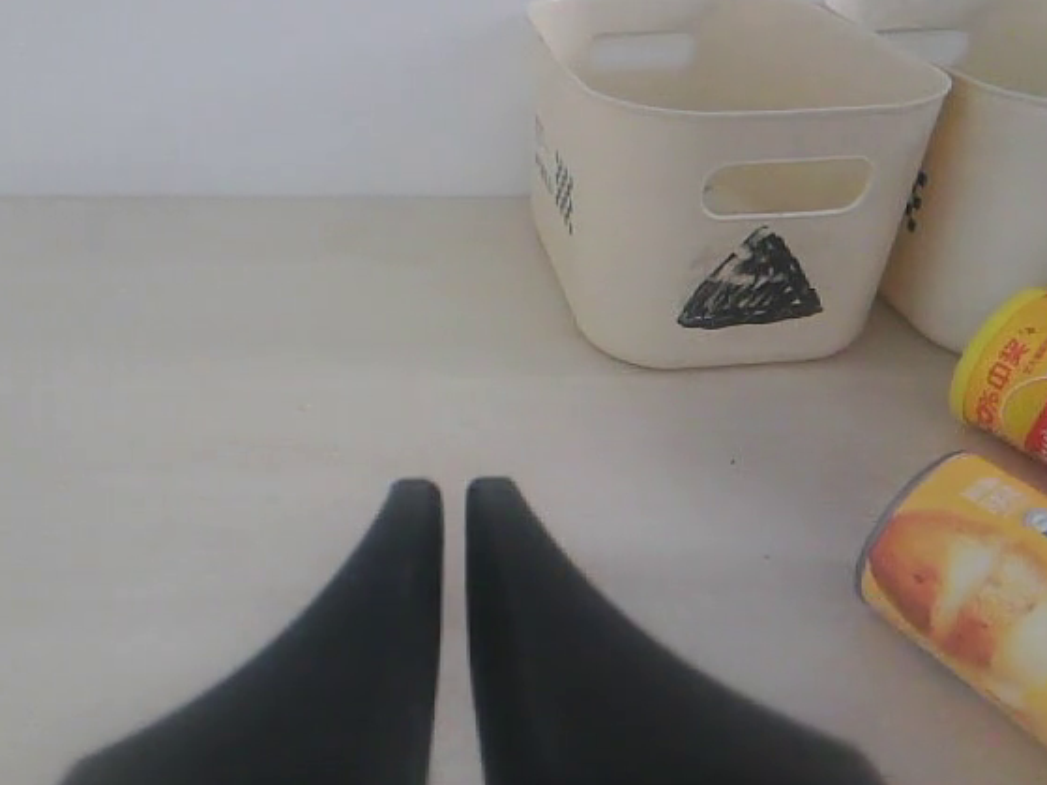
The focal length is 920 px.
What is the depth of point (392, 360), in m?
0.494
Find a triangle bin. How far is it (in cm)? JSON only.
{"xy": [716, 165], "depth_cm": 40.1}
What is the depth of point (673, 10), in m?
0.598
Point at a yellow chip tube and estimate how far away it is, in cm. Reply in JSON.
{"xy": [974, 591], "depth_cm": 28.9}
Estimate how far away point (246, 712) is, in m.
0.071
